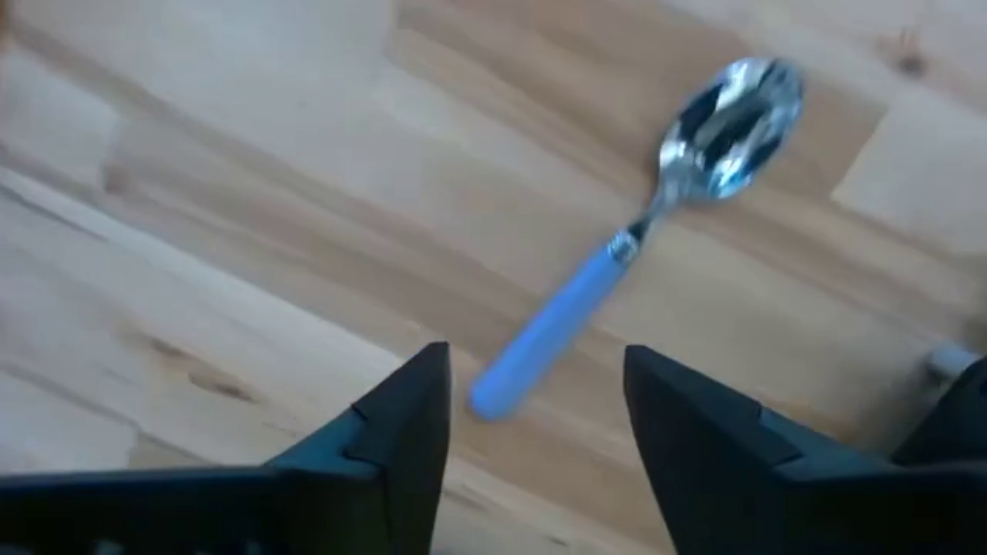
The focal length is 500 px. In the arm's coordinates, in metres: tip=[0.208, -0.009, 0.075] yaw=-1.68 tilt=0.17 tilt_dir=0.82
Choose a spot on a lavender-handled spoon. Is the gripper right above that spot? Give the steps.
Lavender-handled spoon: at (580, 296)
Going straight down, the gripper lands at: (562, 267)
Gap right in the image ≈ 0.007 m
Gap up in the image ≈ -0.010 m
Image right, in the arm's axes = (cos(yaw), sin(yaw)) = (cos(-1.68), sin(-1.68)) = (-0.109, -0.994)
Image up, in the arm's axes = (-sin(yaw), cos(yaw)) = (0.994, -0.109)
Move = gap right · image right + gap up · image up = 0.007 · (-0.109, -0.994) + (-0.010) · (0.994, -0.109) = (-0.011, -0.006) m
Goal = tip + move = (0.208, -0.009) + (-0.011, -0.006) = (0.197, -0.015) m
Distance to move = √((-0.011)² + (-0.006)²) = 0.013 m
Lined up (within 0.02 m)? 0.013 < 0.02, so yes
